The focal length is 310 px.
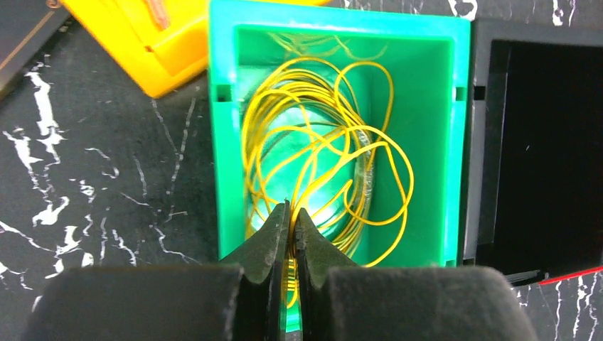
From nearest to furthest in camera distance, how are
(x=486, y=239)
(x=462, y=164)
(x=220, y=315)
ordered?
1. (x=220, y=315)
2. (x=462, y=164)
3. (x=486, y=239)

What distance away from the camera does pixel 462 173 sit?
0.16 metres

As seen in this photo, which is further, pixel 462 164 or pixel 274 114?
pixel 274 114

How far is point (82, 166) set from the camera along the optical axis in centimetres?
18.2

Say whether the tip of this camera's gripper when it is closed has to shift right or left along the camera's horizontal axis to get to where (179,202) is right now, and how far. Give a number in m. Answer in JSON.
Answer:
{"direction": "left", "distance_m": 0.073}

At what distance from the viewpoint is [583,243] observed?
20.1cm

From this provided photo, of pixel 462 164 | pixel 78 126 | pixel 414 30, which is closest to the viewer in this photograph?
pixel 414 30

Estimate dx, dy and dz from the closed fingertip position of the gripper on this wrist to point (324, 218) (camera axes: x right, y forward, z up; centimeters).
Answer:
(2.3, 6.8, -1.4)

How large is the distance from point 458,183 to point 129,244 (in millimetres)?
197

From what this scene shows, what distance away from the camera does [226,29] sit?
0.381 ft

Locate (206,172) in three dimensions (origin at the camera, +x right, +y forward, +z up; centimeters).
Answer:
(-5.8, 20.0, 0.1)

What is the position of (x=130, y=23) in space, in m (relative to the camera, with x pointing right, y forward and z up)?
(-0.094, 0.172, 0.085)

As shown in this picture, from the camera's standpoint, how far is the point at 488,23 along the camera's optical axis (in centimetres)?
14.4

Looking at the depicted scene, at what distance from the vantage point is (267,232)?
0.337 ft

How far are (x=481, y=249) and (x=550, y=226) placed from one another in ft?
0.17

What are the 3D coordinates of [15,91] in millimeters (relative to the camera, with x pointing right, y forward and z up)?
(-155, 168, 45)

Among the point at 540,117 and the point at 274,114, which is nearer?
the point at 274,114

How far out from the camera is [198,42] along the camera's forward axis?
15.0 cm

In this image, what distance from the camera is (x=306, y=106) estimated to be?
20.2 cm

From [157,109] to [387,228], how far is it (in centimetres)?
16.5

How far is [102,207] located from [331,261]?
168 mm

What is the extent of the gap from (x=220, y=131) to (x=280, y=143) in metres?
0.08

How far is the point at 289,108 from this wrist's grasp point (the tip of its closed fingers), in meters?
0.07

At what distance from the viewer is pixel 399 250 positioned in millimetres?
193

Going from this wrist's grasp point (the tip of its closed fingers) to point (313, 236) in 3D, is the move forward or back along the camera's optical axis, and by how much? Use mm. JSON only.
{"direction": "back", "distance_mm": 50}

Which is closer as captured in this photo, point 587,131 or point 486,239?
point 587,131

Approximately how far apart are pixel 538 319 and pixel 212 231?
12.85 inches
